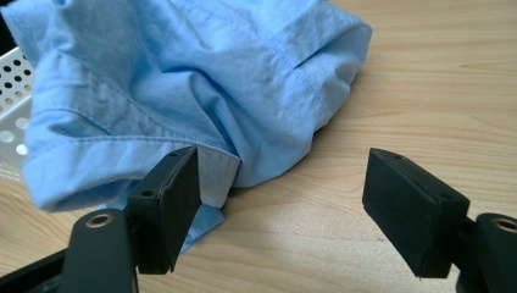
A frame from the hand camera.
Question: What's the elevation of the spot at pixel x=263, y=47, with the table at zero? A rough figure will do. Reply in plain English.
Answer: Its height is 8 cm.

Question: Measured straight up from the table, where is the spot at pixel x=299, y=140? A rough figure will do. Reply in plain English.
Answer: Its height is 3 cm.

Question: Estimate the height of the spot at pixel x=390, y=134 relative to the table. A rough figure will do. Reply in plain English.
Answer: Its height is 0 cm.

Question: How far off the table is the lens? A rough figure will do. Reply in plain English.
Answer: It's 15 cm up.

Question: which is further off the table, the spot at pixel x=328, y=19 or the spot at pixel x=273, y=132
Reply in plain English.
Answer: It's the spot at pixel x=328, y=19.

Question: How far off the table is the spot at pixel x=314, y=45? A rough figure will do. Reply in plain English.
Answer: It's 6 cm up.

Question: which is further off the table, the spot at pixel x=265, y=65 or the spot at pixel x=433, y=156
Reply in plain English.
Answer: It's the spot at pixel x=265, y=65.

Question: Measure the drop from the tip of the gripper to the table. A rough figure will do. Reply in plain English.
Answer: The tips are 7 cm up.

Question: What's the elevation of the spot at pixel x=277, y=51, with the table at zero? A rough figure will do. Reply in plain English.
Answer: It's 7 cm up.

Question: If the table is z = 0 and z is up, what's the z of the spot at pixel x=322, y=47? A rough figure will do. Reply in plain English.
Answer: Its height is 5 cm.

